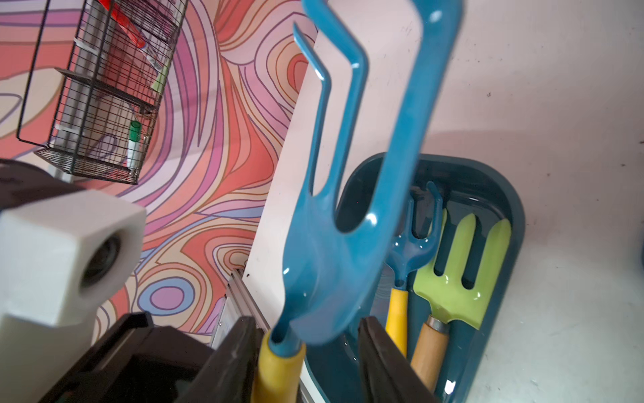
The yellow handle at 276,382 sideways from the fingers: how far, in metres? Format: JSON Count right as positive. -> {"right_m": -0.012}
